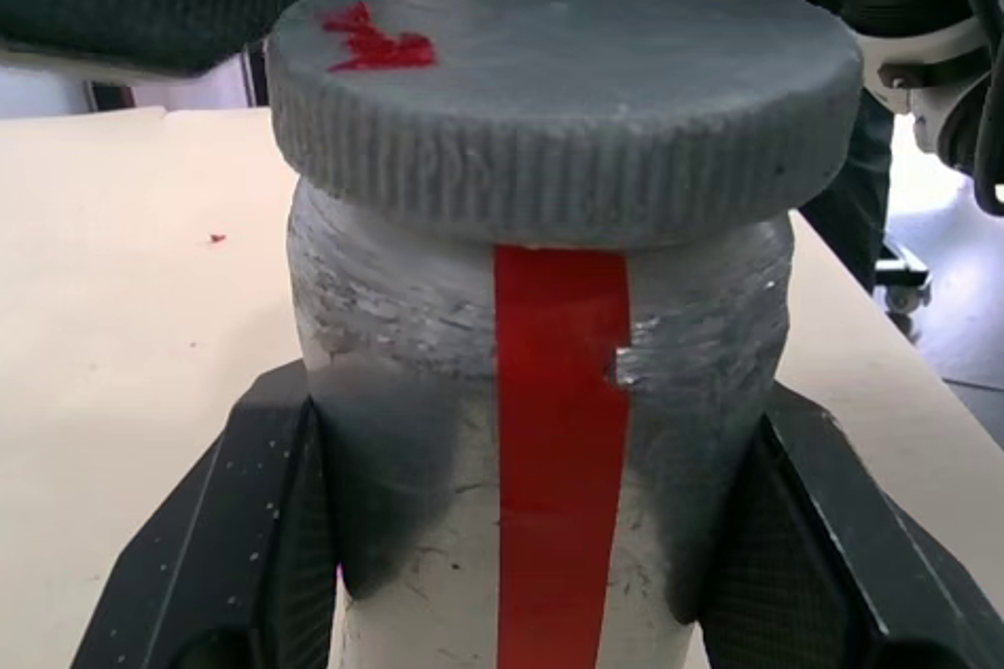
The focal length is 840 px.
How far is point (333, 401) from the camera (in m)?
0.073
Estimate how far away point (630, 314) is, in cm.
6.0
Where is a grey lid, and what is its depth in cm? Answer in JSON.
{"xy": [517, 155], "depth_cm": 5.4}
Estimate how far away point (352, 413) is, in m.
0.071
